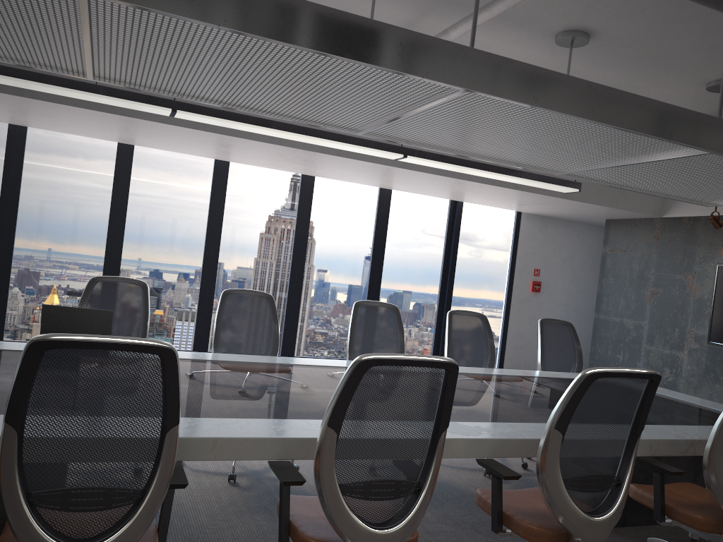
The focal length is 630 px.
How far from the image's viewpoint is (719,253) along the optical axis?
741cm

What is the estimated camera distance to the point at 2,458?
5.72 feet

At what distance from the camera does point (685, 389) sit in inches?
300

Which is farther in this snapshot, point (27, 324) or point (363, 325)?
point (27, 324)

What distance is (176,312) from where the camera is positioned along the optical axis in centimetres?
784

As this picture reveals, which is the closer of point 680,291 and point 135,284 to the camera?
point 135,284

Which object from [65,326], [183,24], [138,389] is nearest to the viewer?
[138,389]

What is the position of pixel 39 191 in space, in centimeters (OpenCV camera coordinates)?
(-370, -91, 720)

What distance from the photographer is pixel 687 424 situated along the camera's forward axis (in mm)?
3609

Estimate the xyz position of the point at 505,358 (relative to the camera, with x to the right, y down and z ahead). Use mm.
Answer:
(2211, 1353, 9634)

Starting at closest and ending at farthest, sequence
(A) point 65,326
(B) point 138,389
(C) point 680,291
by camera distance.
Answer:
(B) point 138,389, (A) point 65,326, (C) point 680,291

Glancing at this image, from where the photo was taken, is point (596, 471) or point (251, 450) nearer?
point (251, 450)

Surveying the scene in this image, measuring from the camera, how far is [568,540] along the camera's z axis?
258cm

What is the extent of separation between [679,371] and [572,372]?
294 cm

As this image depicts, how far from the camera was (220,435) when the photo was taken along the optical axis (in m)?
2.31

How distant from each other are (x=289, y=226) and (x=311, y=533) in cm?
633

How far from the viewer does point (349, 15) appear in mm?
2633

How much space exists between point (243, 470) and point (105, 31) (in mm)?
2785

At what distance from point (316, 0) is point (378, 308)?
7.86ft

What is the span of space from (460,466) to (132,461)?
335 centimetres

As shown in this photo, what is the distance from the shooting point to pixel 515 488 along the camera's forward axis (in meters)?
4.44

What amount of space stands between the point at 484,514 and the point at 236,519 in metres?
1.53

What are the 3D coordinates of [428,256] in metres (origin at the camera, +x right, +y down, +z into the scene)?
(0.99, -0.21, 9.15)
